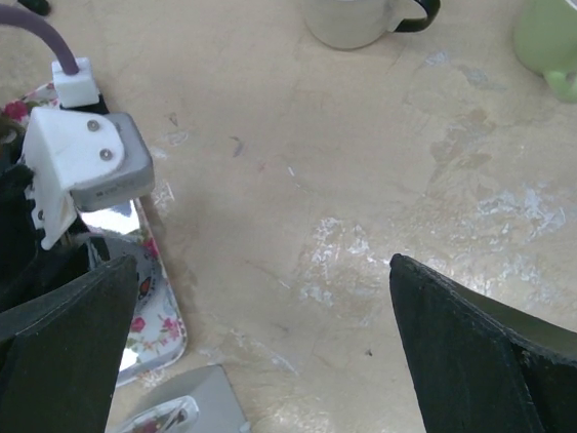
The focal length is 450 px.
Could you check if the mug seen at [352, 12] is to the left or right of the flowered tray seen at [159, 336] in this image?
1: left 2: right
2

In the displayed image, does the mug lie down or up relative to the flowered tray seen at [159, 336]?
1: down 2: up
2

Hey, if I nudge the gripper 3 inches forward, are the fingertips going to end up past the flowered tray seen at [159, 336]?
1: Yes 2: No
2

